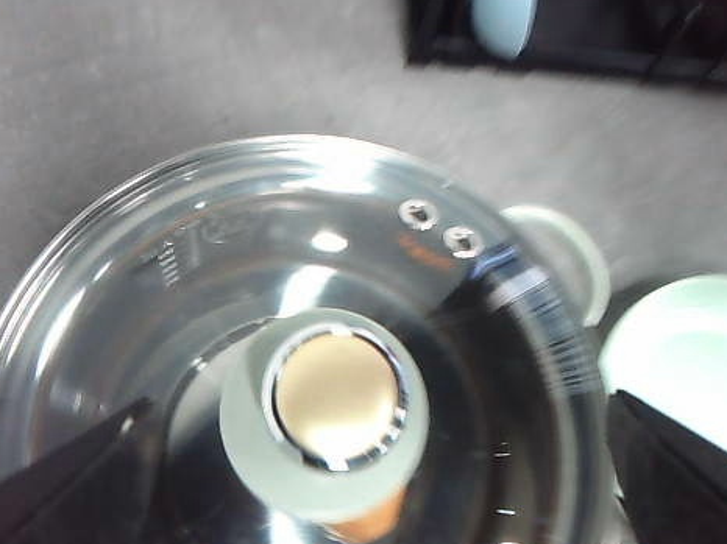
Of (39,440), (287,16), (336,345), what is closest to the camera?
(336,345)

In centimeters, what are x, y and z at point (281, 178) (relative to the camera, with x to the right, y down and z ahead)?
(-3.6, -4.1, 30.9)

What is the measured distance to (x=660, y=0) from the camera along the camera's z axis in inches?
21.48

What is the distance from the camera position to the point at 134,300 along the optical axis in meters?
0.313

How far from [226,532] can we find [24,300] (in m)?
0.153

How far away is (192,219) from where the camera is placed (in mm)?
305

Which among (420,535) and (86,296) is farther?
(420,535)

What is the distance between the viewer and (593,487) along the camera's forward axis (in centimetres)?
28.9

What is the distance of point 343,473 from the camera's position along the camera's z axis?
0.764ft

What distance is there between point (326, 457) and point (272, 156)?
0.139 metres

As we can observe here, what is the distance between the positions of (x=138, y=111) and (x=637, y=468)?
1.389 ft

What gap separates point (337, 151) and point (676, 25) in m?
0.330

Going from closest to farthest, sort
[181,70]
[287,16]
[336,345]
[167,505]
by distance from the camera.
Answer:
[336,345]
[167,505]
[181,70]
[287,16]

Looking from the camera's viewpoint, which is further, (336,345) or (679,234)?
(679,234)

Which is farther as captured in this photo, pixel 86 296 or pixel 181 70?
pixel 181 70

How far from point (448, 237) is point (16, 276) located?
10.21 inches

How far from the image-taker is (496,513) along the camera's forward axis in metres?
0.347

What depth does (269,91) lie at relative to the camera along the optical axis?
48.8 centimetres

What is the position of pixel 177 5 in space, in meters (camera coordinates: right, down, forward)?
(-0.132, -0.189, 0.501)

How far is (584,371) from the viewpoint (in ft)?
0.995

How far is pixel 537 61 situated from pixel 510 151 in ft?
0.252

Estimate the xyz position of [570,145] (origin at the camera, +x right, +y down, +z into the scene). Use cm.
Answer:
(15.3, -9.4, 51.7)

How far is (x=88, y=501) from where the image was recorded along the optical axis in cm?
10.1
